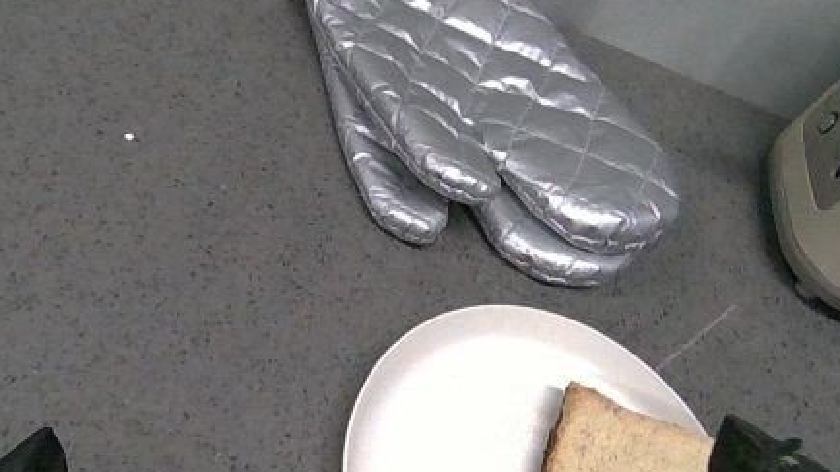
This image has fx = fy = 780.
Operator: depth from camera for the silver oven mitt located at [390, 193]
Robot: 398 mm.
